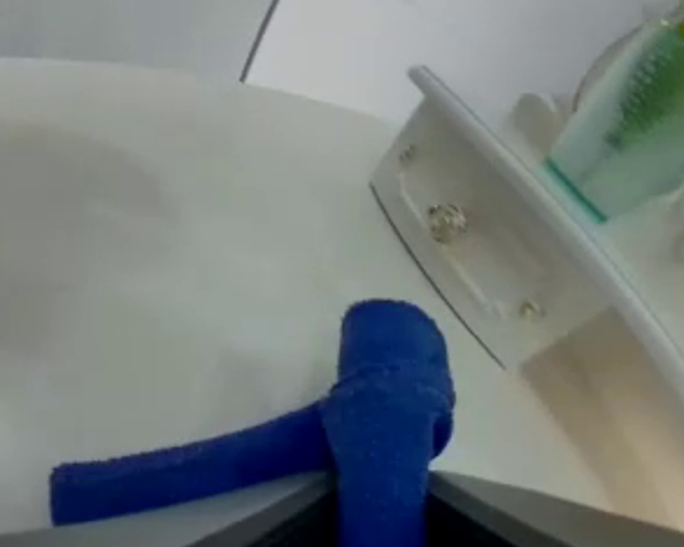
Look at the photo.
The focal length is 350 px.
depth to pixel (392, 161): 0.24 meters
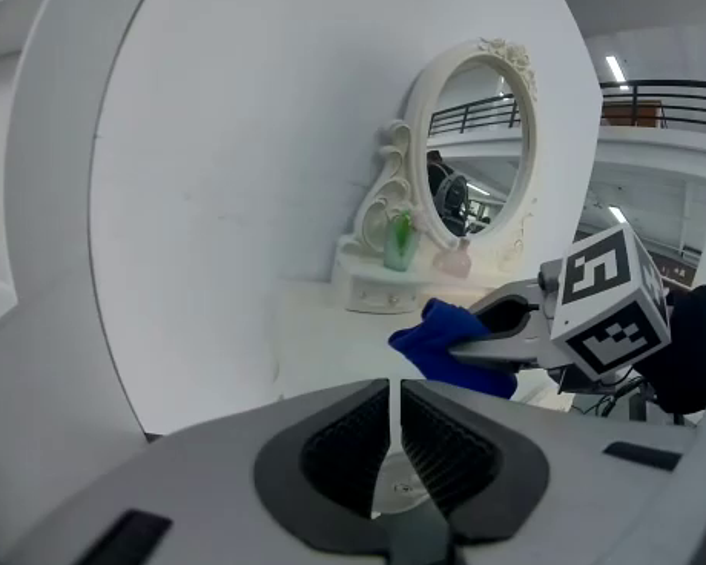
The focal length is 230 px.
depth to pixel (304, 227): 0.55 meters
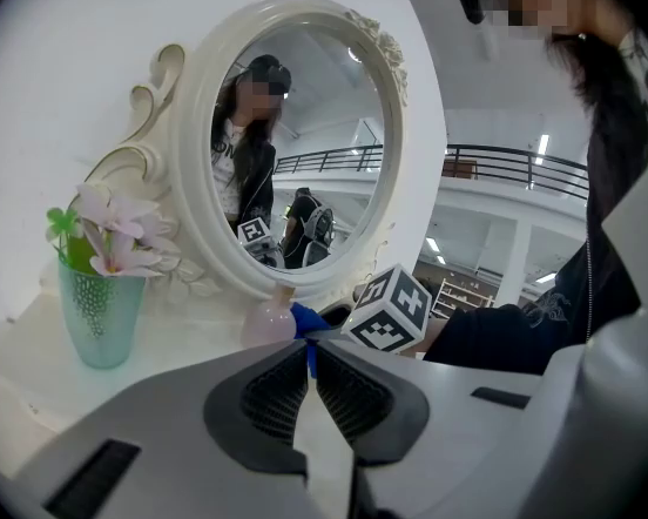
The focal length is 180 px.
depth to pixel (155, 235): 0.15 meters
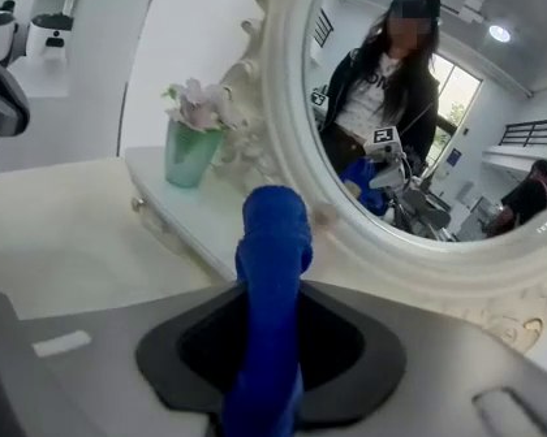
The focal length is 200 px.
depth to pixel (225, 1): 0.27 meters
